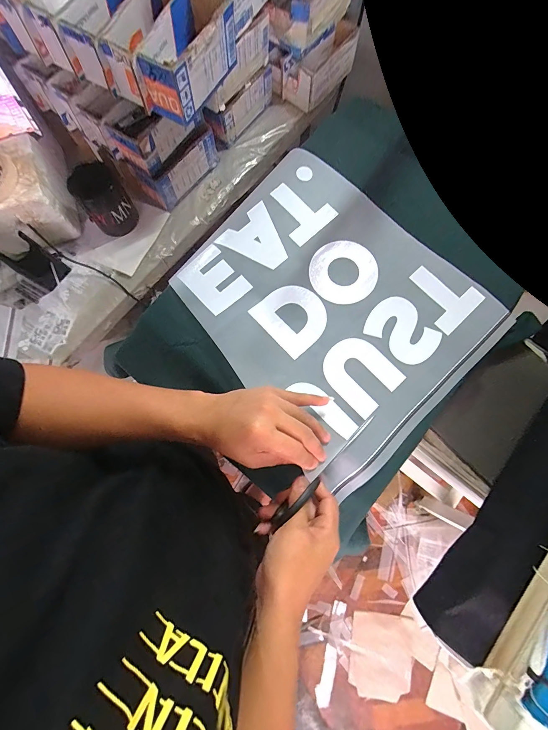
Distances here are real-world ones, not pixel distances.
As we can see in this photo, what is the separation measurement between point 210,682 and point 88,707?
0.077 m

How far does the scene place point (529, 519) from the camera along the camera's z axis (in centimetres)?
36.7

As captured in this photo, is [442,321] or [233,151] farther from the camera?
[233,151]

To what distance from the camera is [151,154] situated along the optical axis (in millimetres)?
511

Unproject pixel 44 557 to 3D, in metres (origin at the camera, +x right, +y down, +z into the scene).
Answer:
(-0.136, 0.113, 0.183)

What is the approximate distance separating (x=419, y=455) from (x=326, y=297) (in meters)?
0.284

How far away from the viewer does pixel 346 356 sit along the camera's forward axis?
0.424 meters

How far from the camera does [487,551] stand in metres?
0.384

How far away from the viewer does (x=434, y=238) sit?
0.486 meters

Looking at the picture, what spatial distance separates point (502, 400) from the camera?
507 millimetres

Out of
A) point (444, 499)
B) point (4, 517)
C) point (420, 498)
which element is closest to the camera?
point (4, 517)

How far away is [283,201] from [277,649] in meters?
0.534

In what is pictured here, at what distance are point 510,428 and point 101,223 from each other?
0.798 m

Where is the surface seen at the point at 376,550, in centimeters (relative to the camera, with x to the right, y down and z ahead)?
(37.9, 68.3, 114.6)

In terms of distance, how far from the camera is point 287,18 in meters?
0.560

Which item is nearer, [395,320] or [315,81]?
[395,320]

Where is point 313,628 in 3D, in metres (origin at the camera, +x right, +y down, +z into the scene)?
(0.138, 0.931, 1.096)

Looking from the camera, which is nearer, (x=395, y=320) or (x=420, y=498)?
(x=395, y=320)

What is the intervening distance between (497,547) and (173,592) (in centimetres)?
37.5

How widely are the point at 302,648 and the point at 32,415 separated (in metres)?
1.287

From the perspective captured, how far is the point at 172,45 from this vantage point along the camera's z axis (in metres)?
0.444

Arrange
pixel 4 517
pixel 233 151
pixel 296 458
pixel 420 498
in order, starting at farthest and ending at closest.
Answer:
pixel 420 498 > pixel 233 151 > pixel 296 458 > pixel 4 517

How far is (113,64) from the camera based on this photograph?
41.7 centimetres
